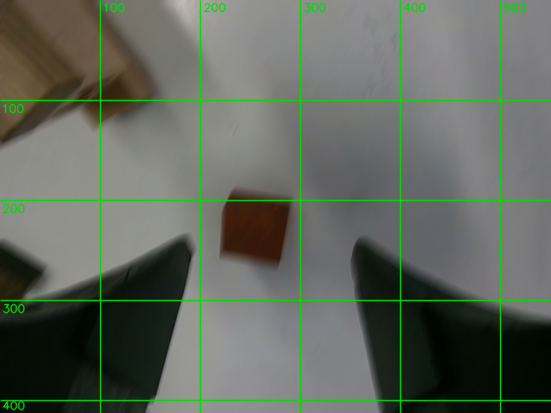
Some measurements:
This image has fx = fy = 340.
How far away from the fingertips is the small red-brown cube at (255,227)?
1.4 cm

